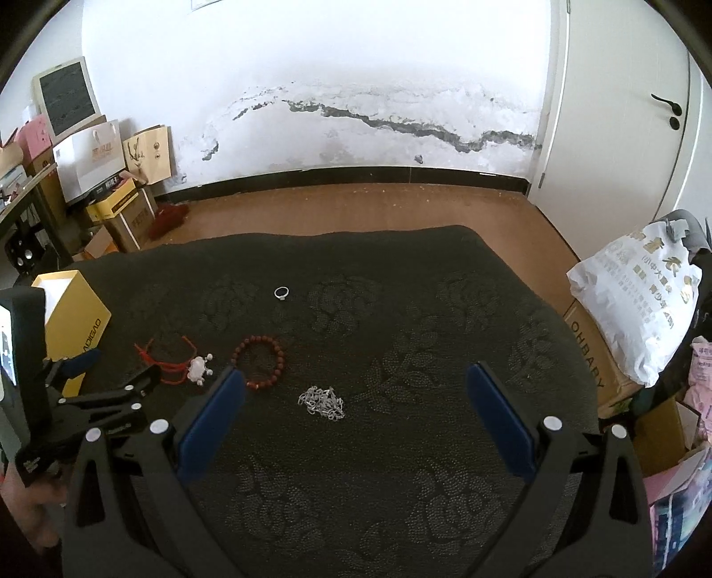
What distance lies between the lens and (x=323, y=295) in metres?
0.35

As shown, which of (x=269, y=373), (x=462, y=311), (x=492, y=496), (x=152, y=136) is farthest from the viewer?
(x=152, y=136)

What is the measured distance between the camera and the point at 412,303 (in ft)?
1.10

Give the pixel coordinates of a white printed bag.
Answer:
(636, 307)

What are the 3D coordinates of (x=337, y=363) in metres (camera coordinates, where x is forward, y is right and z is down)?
(0.284, -0.021, 0.076)

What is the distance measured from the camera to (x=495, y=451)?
8.15 inches

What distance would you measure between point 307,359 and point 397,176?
1.44 meters

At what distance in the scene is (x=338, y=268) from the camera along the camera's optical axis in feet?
1.25

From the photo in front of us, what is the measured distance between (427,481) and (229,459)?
0.19m

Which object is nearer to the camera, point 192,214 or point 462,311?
point 462,311

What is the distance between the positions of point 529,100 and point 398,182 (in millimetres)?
1007

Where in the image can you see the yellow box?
[73,311]

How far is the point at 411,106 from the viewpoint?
46.74 inches

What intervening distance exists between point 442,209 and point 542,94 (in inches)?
40.64

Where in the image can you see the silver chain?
(322,403)

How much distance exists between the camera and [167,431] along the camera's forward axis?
59 mm

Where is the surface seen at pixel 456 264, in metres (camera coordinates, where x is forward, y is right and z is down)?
(0.385, 0.147, -0.041)

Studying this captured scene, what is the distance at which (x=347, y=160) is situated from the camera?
142.3 centimetres

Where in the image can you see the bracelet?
[260, 360]

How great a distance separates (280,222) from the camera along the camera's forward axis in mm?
1283
